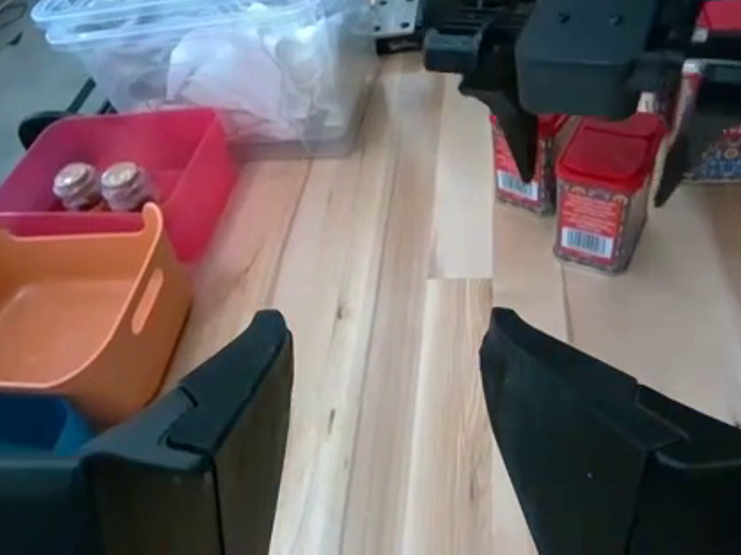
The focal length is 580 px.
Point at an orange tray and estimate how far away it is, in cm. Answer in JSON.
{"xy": [13, 314], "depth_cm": 47.5}
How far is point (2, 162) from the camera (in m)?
2.465
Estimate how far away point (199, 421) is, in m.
0.065
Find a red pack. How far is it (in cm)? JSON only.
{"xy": [607, 158], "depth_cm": 32.6}
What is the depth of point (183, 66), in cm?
47.5
